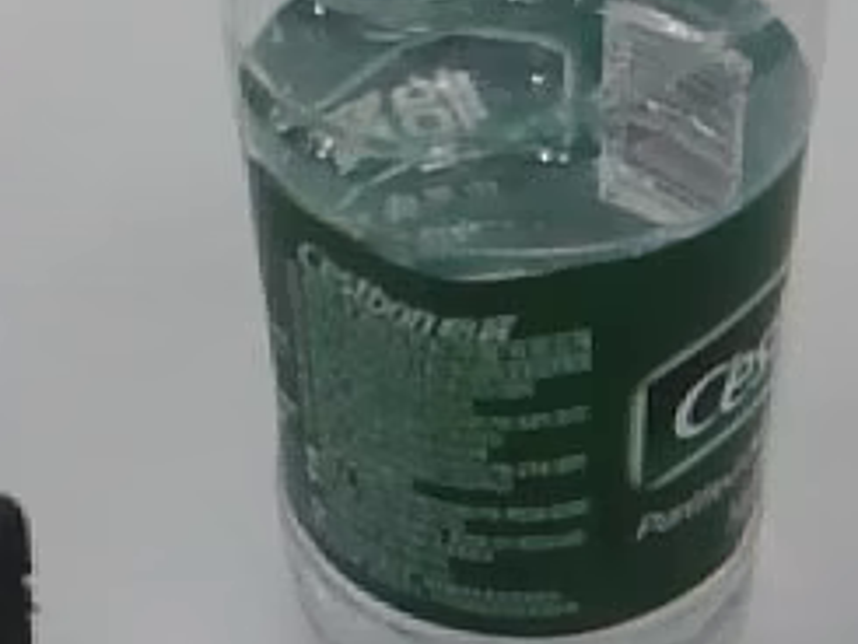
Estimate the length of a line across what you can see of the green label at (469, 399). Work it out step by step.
Actual size ≈ 5.1 cm
Opposite edges: (280, 402), (767, 396)
Apparent size = √((767 - 280)² + (402 - 396)²) = 487 px
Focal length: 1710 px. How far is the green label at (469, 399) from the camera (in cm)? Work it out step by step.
Distance from the camera = focal length × actual size / apparent size = 1710 × 5.1 / 487 = 17.9 cm
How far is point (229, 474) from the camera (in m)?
0.239
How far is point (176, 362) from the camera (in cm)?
25.6
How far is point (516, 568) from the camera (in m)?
0.178
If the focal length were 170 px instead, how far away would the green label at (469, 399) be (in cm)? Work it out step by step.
Distance from the camera = focal length × actual size / apparent size = 170 × 5.1 / 487 = 1.8 cm
